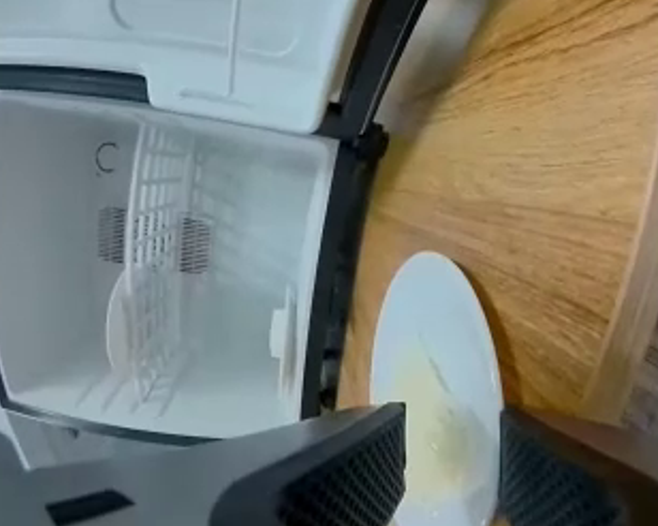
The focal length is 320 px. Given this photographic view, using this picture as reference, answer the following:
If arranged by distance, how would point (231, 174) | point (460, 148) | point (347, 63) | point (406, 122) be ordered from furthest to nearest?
point (231, 174), point (406, 122), point (347, 63), point (460, 148)

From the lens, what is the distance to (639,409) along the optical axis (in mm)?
513

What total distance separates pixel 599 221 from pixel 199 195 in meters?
0.57

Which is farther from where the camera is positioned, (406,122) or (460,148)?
(406,122)

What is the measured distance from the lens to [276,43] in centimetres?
22.8

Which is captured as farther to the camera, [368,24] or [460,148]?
[368,24]

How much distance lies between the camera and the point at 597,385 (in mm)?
63

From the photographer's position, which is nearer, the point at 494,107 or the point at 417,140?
the point at 494,107

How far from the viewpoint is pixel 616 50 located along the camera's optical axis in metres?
0.06

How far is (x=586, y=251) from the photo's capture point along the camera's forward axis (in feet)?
0.23

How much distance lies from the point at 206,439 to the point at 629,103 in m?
0.51

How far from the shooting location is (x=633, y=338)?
0.06 m

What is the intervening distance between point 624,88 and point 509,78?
0.231ft

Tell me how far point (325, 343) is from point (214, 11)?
0.35 m

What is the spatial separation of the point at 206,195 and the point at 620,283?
574 mm

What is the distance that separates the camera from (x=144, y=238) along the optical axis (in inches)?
16.63

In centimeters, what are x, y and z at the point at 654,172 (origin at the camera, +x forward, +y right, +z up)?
(4.9, 7.6, 2.3)

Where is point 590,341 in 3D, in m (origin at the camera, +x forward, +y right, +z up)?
(0.066, 0.068, -0.022)

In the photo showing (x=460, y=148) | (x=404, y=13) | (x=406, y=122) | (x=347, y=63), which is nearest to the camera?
(x=460, y=148)

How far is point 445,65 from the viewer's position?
0.654 ft

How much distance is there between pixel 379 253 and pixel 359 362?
113 mm

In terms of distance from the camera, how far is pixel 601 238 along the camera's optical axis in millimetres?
65

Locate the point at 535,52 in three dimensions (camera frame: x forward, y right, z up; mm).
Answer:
(99, 79, 90)
